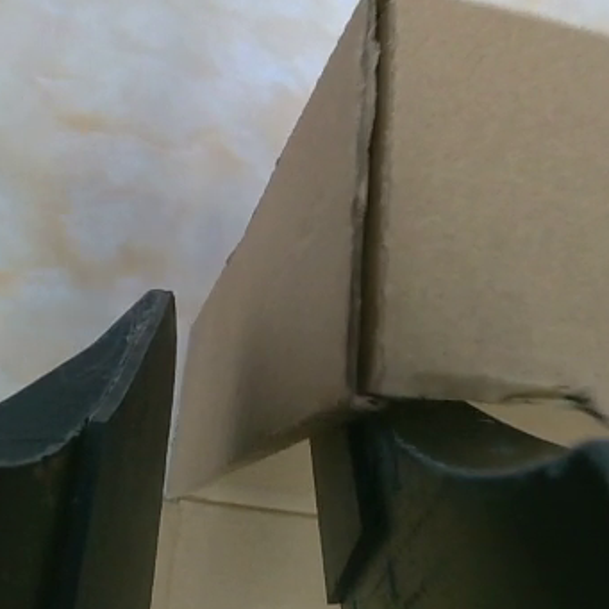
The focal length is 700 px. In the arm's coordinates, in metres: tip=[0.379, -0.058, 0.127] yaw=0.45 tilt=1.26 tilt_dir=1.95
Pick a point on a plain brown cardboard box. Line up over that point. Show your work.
Plain brown cardboard box: at (518, 206)
Spot straight below the gripper: (236, 305)
Gap right in the picture ≈ 0.026 m
Gap up in the picture ≈ -0.001 m
Picture right, in the arm's axes = (cos(yaw), sin(yaw)) = (cos(0.45), sin(0.45)) = (0.900, 0.435)
Picture up, in the arm's axes = (-sin(yaw), cos(yaw)) = (-0.435, 0.900)
Move = gap right * picture right + gap up * picture up = 0.026 * (0.900, 0.435) + (-0.001) * (-0.435, 0.900) = (0.024, 0.010) m
New position = tip + move = (0.379, -0.058) + (0.024, 0.010) = (0.403, -0.048) m
Distance to move = sqrt(0.024^2 + 0.010^2) = 0.026 m
Already lined up (within 0.02 m)? 0.026 >= 0.02, so no
